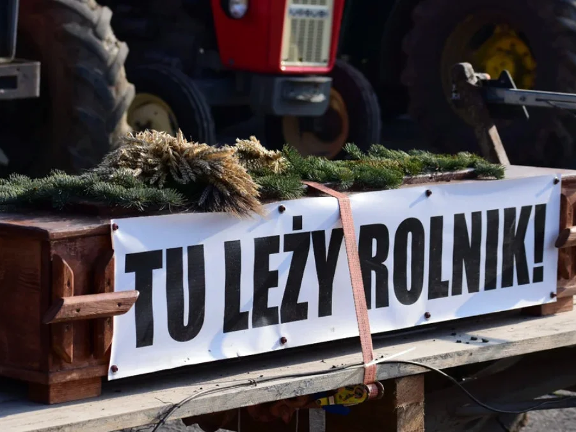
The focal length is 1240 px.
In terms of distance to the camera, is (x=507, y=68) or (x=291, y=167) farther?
(x=507, y=68)

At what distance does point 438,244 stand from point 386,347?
0.28 m

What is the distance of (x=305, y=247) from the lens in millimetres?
2632

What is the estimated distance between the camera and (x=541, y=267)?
3.13m

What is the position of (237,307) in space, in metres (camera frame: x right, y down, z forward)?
(-0.10, 0.19, 2.54)

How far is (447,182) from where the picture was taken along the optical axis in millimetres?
2988

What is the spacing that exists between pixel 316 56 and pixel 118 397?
5431 millimetres

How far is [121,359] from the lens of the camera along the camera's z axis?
2370mm

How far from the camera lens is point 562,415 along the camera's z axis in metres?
4.19

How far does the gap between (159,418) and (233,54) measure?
5.37 meters

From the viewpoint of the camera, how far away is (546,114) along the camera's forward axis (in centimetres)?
831

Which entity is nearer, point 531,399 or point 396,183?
point 396,183

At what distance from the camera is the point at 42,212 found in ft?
7.96

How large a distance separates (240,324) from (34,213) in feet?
1.57

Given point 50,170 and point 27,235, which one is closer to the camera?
point 27,235

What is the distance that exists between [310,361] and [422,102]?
658 centimetres

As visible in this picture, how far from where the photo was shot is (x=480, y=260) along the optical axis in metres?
3.00

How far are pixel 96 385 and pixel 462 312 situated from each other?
3.26 ft

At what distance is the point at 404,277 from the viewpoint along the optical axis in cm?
283

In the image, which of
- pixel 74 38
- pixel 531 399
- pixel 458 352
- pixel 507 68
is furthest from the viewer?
pixel 507 68

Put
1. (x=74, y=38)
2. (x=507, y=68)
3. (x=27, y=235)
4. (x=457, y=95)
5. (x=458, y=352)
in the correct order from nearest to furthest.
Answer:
(x=27, y=235), (x=458, y=352), (x=457, y=95), (x=74, y=38), (x=507, y=68)

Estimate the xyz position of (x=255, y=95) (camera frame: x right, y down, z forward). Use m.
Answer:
(-0.19, -0.71, 7.38)

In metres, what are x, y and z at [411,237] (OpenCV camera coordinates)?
(0.28, 0.05, 2.83)
